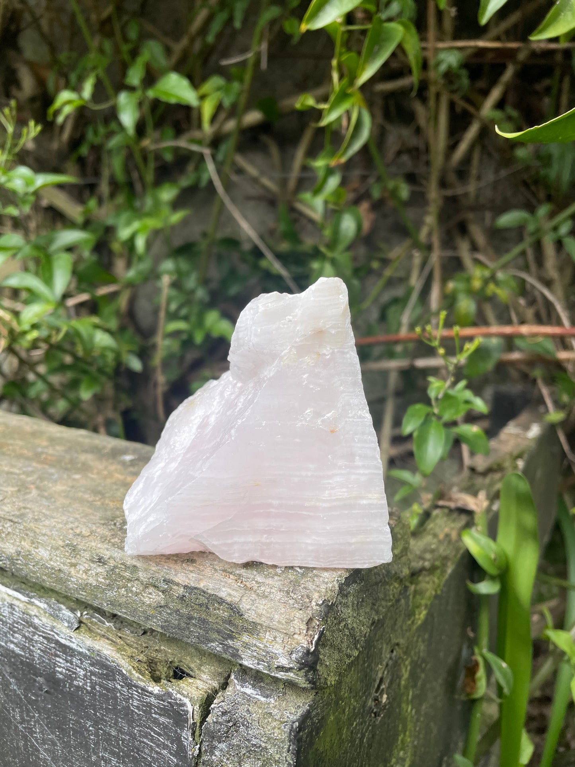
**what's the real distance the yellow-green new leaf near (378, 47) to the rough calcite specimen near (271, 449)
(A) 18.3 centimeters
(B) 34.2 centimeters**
(A)

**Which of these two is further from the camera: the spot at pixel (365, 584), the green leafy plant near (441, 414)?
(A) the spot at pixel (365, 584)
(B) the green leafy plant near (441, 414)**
(B)

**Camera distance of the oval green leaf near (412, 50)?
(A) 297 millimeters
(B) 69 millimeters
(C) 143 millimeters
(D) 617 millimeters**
(A)

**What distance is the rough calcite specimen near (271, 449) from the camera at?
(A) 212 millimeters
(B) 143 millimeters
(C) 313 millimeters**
(A)

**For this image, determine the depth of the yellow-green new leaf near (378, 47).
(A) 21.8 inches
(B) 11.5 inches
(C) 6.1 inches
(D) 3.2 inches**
(B)

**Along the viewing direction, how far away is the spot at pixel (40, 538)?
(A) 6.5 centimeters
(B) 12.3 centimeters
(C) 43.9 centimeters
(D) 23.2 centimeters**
(D)

